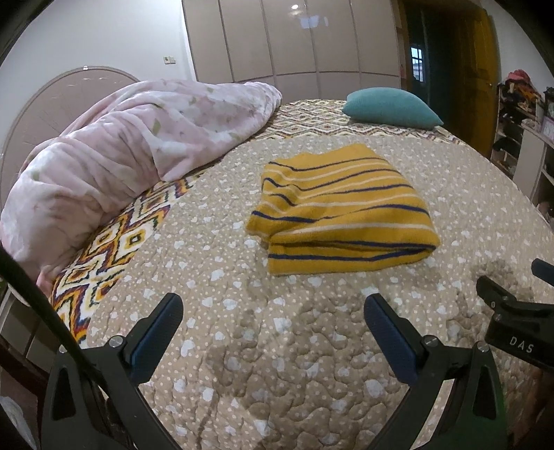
**How much distance separates the camera from the spot at <263, 160>?
Options: 915 mm | 282 mm | 508 mm**
508 mm

**what depth is the spot at <213, 206> at
Options: 362 mm | 131 mm | 79 mm | 218 mm**
362 mm

**So how far away from us is the spot at <256, 255> in this picture?
Options: 130 mm | 262 mm**
262 mm

**How distant is the spot at <146, 257> from the spot at <286, 414>?
Options: 279 mm | 141 mm**
279 mm

**How far away does the spot at <146, 257> sit from the point where this was shot?
Options: 278 mm | 405 mm**
278 mm

**Tell me how far into the scene the spot at <286, 414> sits, measured from the camera.
Options: 60 mm | 114 mm | 218 mm**
114 mm

**In this picture, how far from the camera is the spot at <326, 347>?
Options: 156 mm | 243 mm**
156 mm

